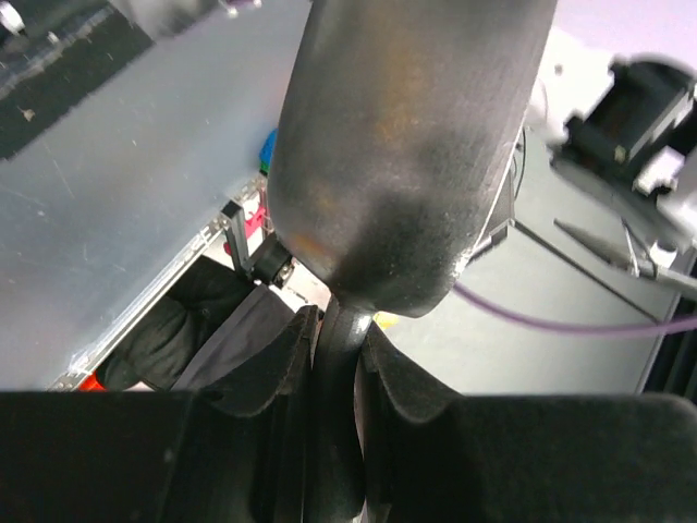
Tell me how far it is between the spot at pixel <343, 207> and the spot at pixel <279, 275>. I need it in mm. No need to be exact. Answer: 972
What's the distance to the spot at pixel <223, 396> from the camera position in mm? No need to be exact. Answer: 71
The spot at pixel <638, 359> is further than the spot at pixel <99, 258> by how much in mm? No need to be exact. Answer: 2290
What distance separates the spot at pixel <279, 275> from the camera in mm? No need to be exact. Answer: 1052
